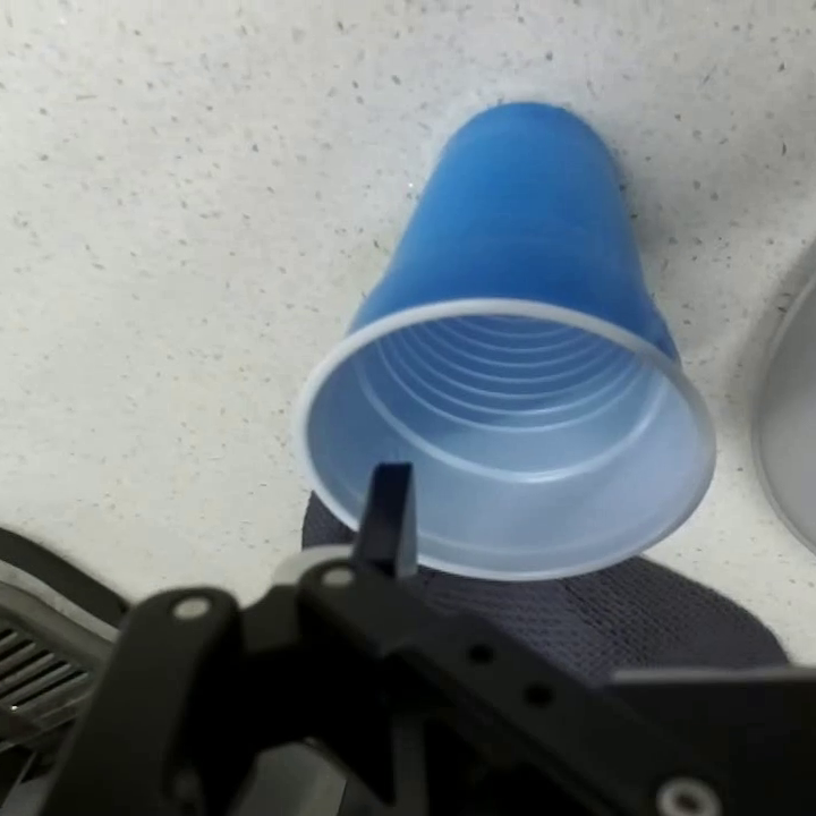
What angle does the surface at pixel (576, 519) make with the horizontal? 83°.
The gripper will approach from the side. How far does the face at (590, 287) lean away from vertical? 10°.
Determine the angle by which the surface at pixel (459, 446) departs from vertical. 25°.
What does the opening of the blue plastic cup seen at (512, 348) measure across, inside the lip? 85 mm.
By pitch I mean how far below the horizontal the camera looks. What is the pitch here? 45°.
